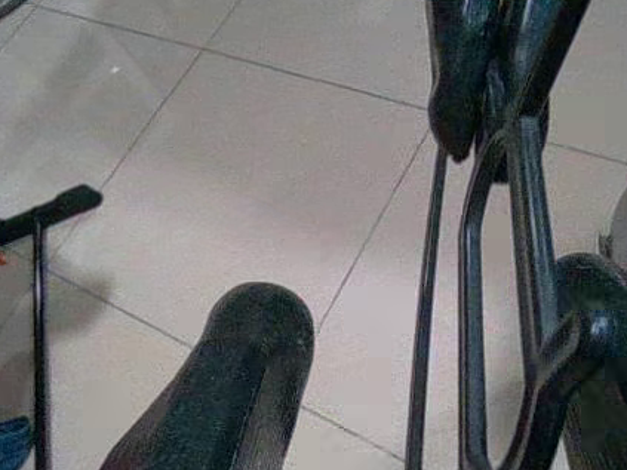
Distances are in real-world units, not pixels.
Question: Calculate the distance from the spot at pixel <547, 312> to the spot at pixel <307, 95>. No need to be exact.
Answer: 111 cm

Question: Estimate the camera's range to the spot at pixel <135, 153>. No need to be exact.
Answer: 121 cm

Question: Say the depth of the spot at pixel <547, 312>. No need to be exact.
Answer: 8 cm

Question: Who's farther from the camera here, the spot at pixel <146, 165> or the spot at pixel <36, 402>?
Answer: the spot at pixel <146, 165>

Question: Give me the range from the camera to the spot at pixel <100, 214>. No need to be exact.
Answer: 117 cm

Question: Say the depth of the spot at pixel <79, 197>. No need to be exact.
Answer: 115 cm

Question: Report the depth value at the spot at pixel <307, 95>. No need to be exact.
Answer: 116 cm

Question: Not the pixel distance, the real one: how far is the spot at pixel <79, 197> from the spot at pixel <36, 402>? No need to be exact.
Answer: 37 cm

